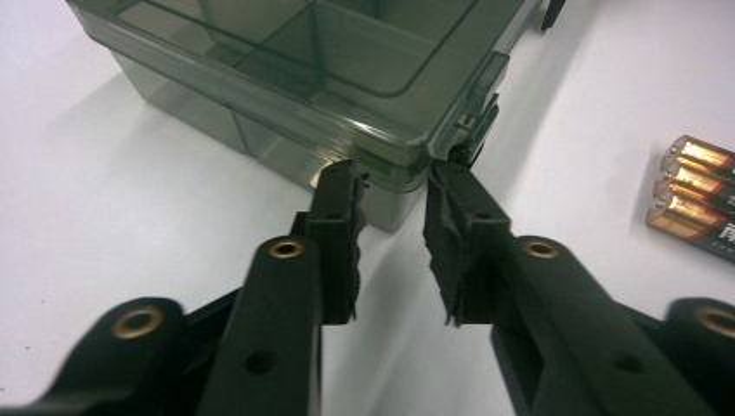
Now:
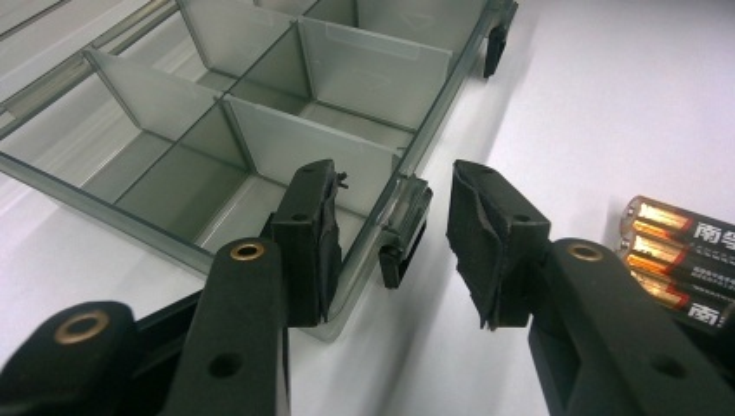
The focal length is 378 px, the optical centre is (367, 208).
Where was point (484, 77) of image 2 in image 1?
[541, 29]
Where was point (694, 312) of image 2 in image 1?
[727, 232]
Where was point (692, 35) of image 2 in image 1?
out of view
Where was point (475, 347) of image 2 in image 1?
hidden
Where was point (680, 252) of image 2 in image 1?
[718, 183]
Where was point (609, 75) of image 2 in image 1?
[661, 38]
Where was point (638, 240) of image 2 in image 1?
[681, 170]
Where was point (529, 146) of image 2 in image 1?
[580, 92]
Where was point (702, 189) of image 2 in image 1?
out of view
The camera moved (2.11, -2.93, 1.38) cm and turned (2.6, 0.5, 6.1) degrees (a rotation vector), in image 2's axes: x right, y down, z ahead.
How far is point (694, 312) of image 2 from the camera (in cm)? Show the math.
Same point in image 1: (727, 232)
Lens distortion: small
Corrected for the turn = (727, 232) rotated by (-2.6, -0.5, -6.1) degrees = (723, 211)
Shift in y = 211 - 312 = -101 px
Pixels from centre = 211 - 208 = 3 px
Depth = (focal length * move down - pixels from centre * move ahead) / shift = (378 * (-2.93) - 3 * 1.38) / (-101) = (-1107.54 - 4.14) / (-101) = -1111.68 / (-101) = 11.0 cm
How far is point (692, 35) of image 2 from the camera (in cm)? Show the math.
Same point in image 1: out of view, so can't triangulate
Depth: about 20.9 cm
